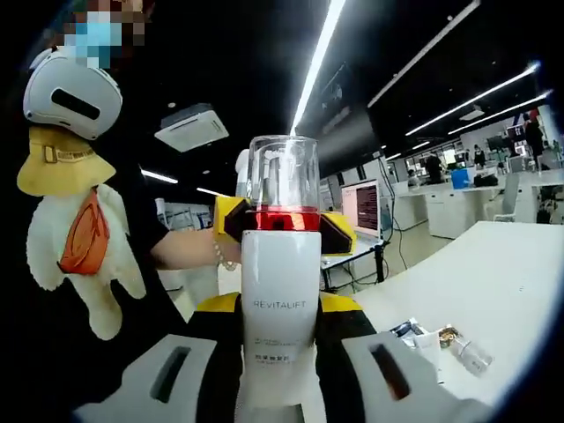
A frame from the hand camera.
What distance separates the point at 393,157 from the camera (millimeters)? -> ~4651 millimeters
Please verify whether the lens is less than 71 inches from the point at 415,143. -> no
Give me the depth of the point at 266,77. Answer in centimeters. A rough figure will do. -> ~202 centimeters
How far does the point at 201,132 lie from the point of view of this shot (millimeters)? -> ~2578 millimeters
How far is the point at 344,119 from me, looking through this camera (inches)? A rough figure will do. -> ~23 inches
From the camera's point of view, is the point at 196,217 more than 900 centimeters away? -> no
